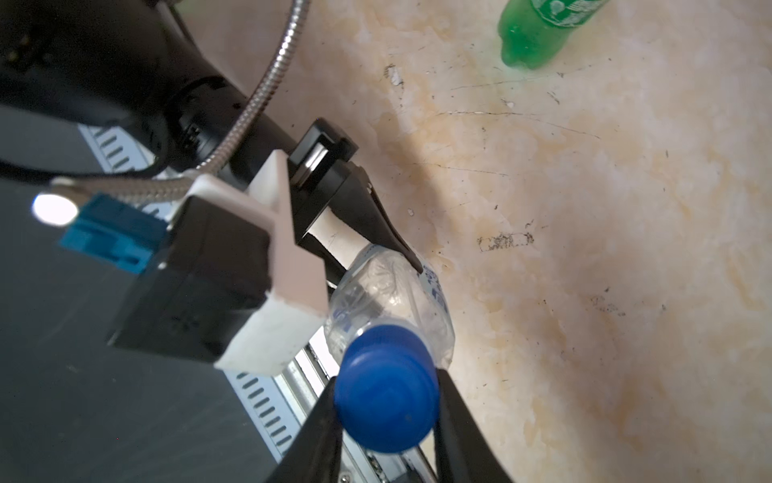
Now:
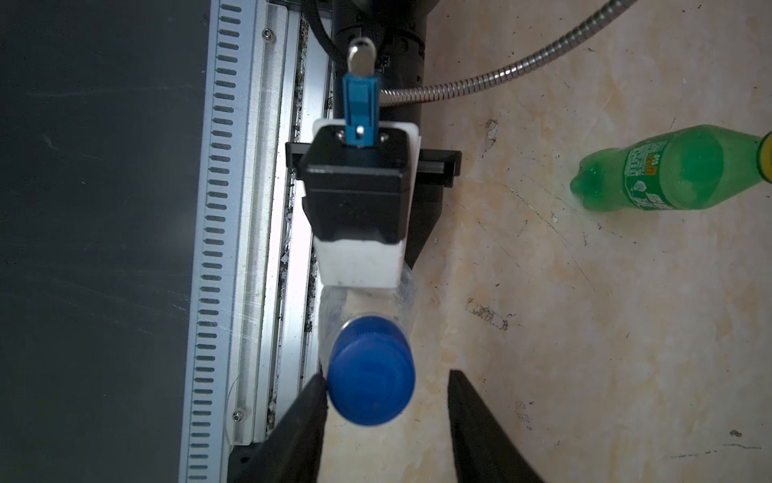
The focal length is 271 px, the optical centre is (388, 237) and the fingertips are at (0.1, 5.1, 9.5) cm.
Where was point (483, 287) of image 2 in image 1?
[484, 219]
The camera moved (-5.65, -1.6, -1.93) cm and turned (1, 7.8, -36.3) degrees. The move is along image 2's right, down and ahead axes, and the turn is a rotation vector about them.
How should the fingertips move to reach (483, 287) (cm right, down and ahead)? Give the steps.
Match in image 1: (484, 219)
Lens distortion: small
Without the rotation = (484, 219) rotated by (-1, -7.8, 36.3) degrees = (437, 271)
Parallax in x = 437 - 483 = -46 px
Pixels from centre = 437 - 388 = 49 px
Depth = (focal length * move right - pixels from centre * move ahead) / parallax = (271 * (-5.65) - 49 * (-1.93)) / (-46) = (-1531.15 - (-94.57)) / (-46) = -1436.58 / (-46) = 31.2 cm
Right of the camera ~ 11.0 cm
Down from the camera ~ 5.4 cm
Offset = (right, down, depth) - fingertips = (11.0, 5.4, 31.2) - (0.1, 5.1, 9.5) = (10.9, 0.3, 21.7) cm
If I closed now, would that point be between the fingertips? no
